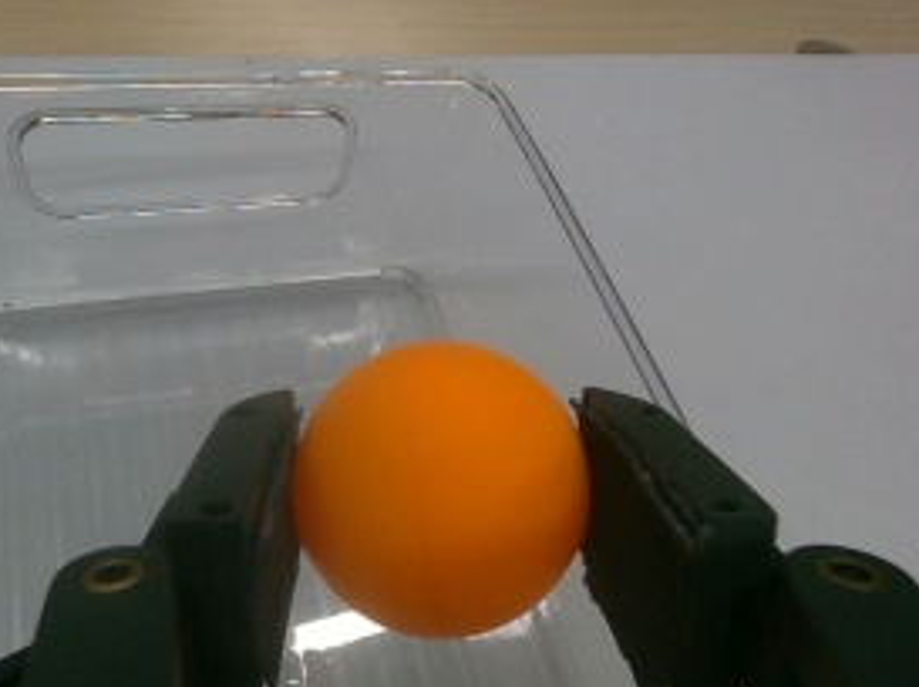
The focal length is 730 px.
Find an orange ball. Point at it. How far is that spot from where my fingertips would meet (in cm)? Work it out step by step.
Where the fingertips would meet: at (429, 452), depth ~ 11.4 cm
Orange ball: at (439, 466), depth ~ 7.6 cm
Forward = object depth - fingertip depth = 7.6 - 11.4 = -3.8 cm
Right of the fingertips ~ -0.2 cm
Down from the fingertips ~ -0.1 cm
Distance = sqrt(forward**2 + right**2 + down**2) = sqrt((-3.8)**2 + (-0.2)**2 + (-0.1)**2) = 3.8 cm
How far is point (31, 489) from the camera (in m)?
0.194
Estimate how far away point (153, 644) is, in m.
0.060
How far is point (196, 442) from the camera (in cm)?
20.9
